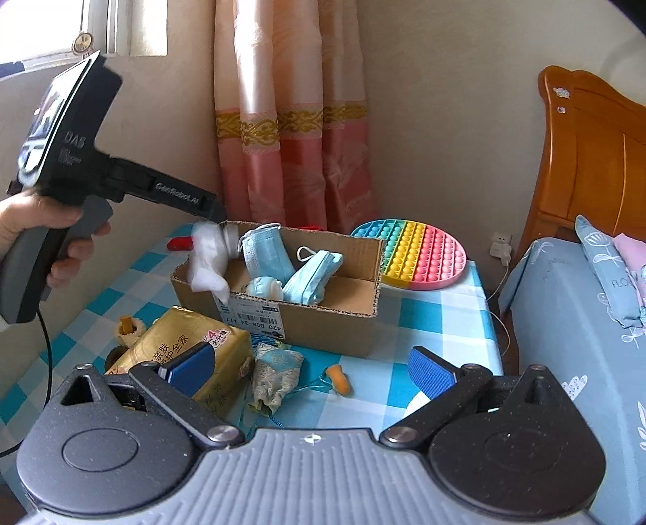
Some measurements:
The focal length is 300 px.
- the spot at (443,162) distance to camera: 96.8 cm.
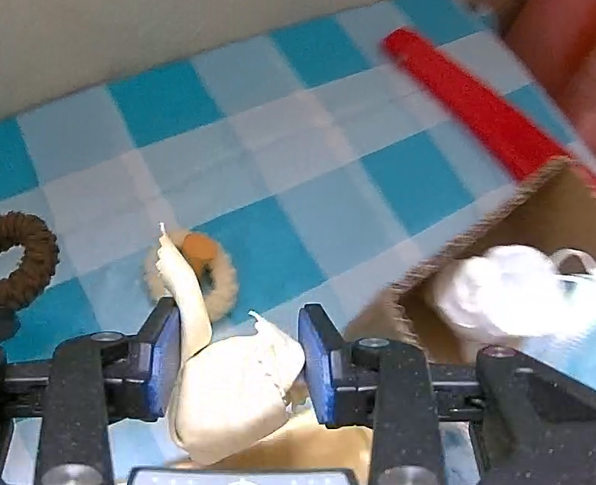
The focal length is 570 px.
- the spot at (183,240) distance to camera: 26.6 cm.
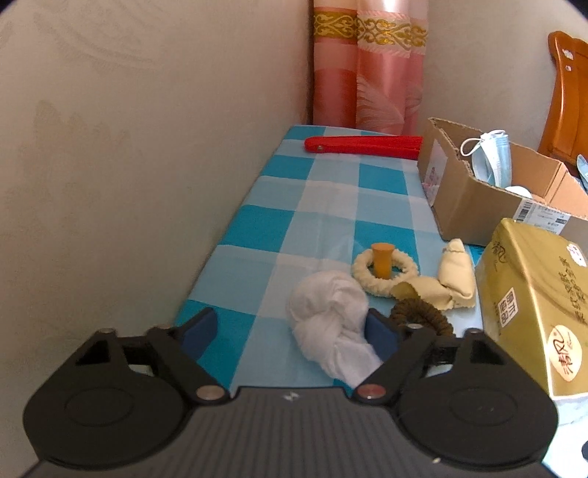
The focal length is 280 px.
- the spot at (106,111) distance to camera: 8.7 cm.
